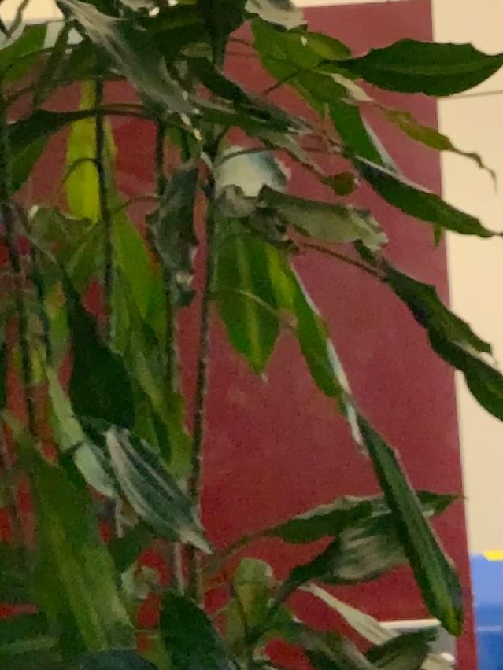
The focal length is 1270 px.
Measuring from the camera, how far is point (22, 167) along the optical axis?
1.08 meters

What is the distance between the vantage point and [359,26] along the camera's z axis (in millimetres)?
2161

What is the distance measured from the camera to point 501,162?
4.03 m

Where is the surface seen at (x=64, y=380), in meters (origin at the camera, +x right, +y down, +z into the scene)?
(-0.18, 0.04, 1.20)

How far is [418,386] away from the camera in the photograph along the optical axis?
2235mm

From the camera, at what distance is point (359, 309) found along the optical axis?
219 cm

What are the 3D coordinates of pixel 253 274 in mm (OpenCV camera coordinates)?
(1, -68, 1422)

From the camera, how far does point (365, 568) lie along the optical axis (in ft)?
4.05

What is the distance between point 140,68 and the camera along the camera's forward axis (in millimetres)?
865

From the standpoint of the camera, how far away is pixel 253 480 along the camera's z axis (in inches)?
85.4

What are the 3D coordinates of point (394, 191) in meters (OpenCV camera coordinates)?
(0.13, -0.13, 1.14)

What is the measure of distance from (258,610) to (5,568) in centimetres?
29

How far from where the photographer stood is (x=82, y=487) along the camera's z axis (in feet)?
3.60
